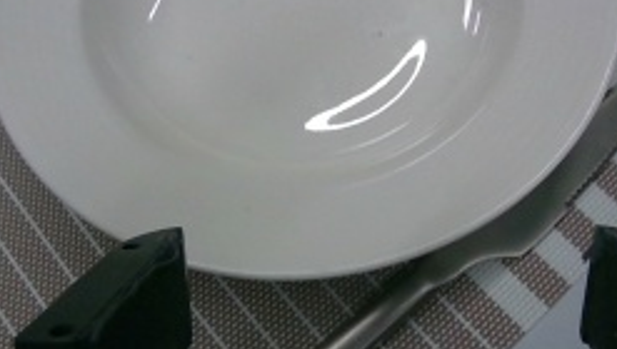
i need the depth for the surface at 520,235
0.179 m

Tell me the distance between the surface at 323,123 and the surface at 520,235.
0.079 m

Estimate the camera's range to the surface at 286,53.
0.208 m

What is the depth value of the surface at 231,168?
0.177 m

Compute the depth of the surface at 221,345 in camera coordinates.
0.174 m

